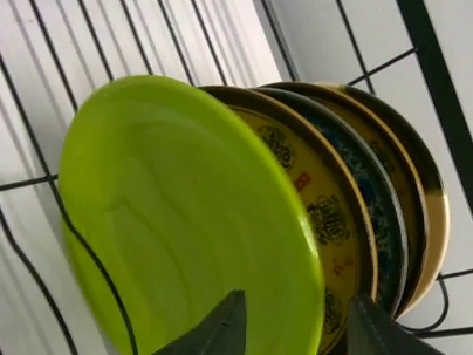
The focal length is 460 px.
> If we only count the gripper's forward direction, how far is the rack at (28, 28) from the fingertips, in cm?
approximately 16.8 centimeters
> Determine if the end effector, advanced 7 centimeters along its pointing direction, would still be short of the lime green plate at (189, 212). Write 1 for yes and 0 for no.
0
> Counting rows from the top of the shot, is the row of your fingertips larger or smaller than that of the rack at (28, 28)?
larger
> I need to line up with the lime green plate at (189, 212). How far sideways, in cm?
left: 4.4 centimeters
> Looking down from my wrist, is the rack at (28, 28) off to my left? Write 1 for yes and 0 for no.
1
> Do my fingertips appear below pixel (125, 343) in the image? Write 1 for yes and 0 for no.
0
